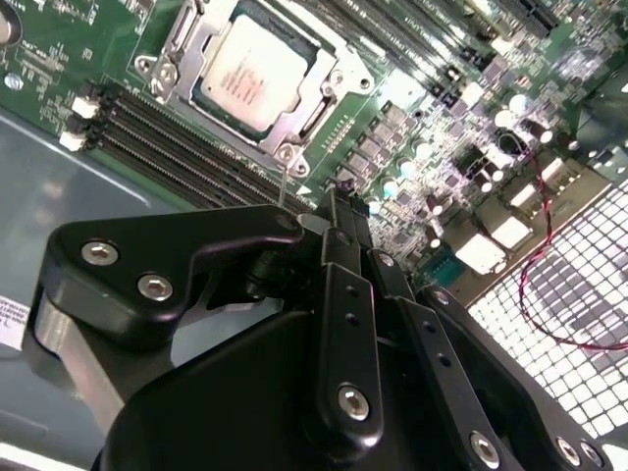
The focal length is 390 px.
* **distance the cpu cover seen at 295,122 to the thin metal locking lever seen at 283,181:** 3.5 centimeters
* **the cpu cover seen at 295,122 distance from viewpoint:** 19.7 centimeters
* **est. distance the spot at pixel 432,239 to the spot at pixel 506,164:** 5.7 centimeters
